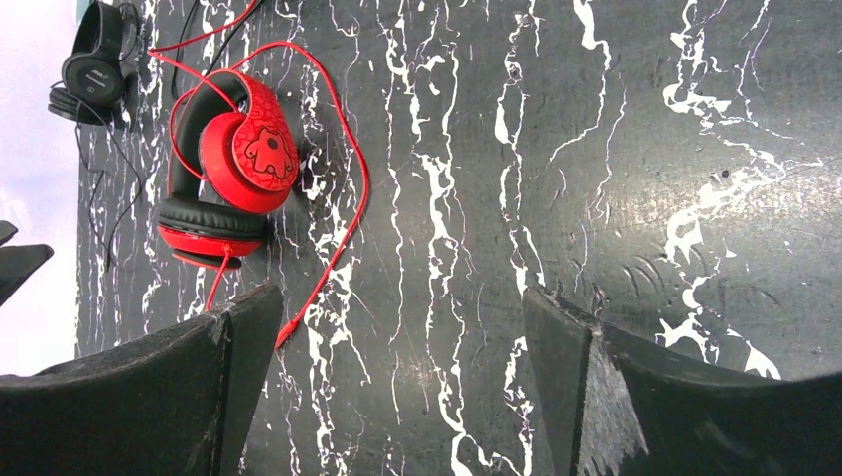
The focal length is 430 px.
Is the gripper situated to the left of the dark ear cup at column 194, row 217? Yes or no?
No

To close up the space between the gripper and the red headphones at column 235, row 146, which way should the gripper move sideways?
Left

